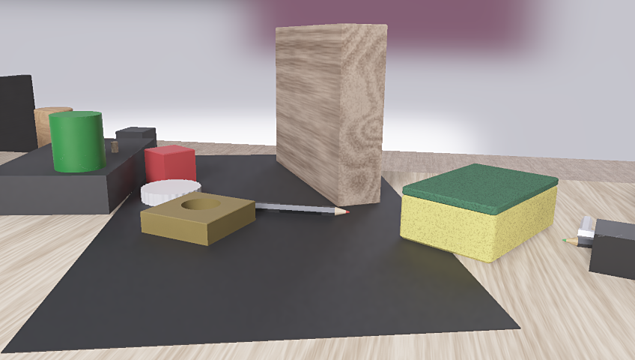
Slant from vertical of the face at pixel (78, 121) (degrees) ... 0
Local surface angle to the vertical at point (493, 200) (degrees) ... 90
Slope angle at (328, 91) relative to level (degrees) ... 90
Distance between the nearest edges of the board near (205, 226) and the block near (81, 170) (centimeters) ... 5.4
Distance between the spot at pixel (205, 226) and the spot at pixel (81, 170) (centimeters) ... 14.5
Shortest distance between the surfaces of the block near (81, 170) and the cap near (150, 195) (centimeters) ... 1.6
